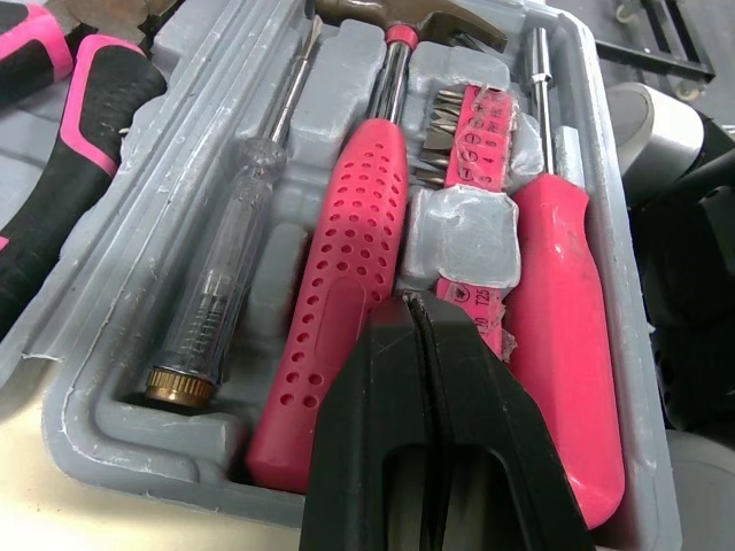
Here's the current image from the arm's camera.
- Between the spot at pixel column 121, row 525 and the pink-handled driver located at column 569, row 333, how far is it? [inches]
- Approximately 3.8 in
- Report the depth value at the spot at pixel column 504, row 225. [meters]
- Approximately 0.119 m
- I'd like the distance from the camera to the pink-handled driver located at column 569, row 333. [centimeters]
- Approximately 10.2 cm
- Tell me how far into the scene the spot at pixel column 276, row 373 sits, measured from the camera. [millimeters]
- Approximately 92 mm
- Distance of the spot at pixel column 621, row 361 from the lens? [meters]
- Approximately 0.105 m
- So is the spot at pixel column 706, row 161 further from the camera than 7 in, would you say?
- Yes
